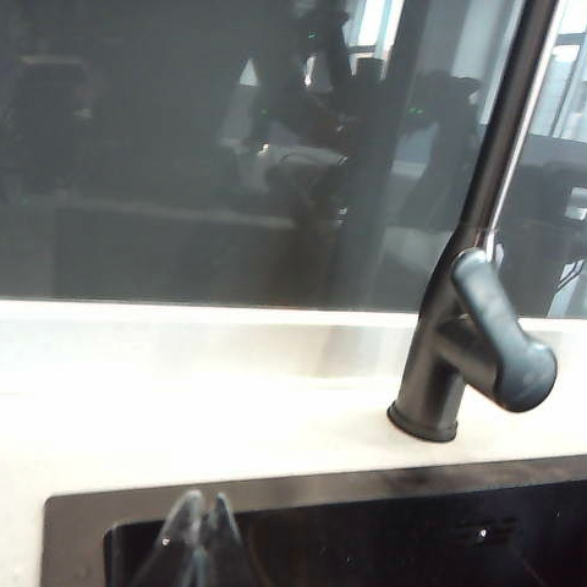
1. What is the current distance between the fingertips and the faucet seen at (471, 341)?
About 25.9 cm
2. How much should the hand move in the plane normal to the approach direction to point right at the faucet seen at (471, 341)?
12.8 cm to the right, then 9.8 cm down
